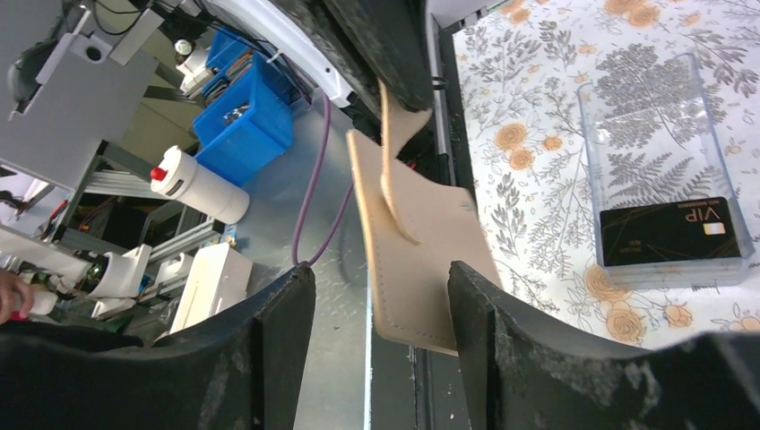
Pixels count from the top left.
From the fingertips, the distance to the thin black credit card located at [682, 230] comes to 27.6 centimetres.
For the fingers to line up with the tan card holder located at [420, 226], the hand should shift 1.6 centimetres to the right.
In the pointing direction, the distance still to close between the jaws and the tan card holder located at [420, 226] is 1.8 centimetres.
